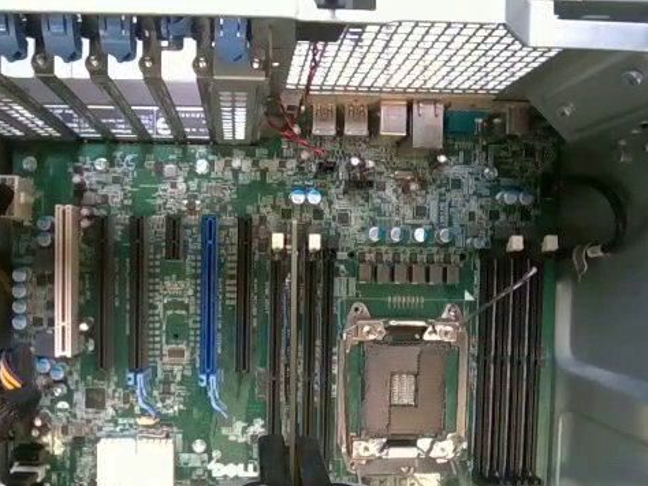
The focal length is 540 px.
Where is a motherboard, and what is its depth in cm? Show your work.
Position in the image: (350, 294)
Edges: (12, 326), (551, 317)
Size in the image = √((551 - 12)² + (326 - 317)²) = 539 px
True size ≈ 31.7 cm
Distance from the camera = focal length · true size / size in the image = 540 · 31.7 / 539 = 31.8 cm
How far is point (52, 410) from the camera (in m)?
0.318
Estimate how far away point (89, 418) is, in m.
0.319
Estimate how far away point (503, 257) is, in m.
0.311
